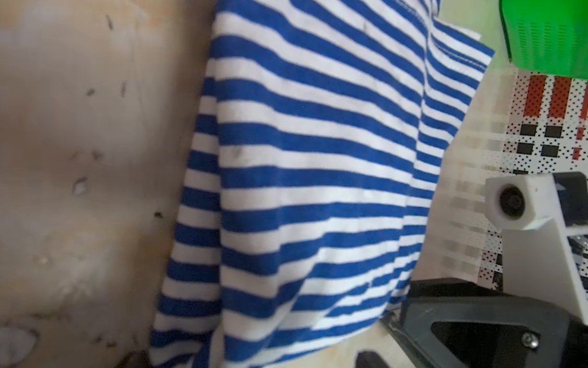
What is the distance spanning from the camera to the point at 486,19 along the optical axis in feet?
1.133

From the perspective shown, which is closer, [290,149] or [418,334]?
[290,149]

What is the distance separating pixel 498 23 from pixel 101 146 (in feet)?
1.439

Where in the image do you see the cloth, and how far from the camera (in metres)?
[311,162], 0.097 metres

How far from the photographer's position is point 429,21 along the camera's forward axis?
15.4 centimetres

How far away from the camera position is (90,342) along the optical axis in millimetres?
78

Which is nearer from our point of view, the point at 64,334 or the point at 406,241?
the point at 64,334

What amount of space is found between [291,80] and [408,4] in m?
0.064

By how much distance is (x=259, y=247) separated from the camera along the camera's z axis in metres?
0.080

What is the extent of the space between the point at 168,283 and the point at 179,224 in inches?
0.59

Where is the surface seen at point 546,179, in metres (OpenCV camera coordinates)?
(0.148, -0.003, 0.232)

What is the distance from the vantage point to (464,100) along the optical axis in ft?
0.688

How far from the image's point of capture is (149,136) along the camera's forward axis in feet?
0.267

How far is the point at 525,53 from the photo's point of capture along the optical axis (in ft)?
1.569

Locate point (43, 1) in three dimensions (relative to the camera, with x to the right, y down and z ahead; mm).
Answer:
(-47, -32, 59)

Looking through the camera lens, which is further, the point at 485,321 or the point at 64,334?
the point at 485,321

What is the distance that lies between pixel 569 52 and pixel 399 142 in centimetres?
43.5

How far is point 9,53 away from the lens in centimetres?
5.6
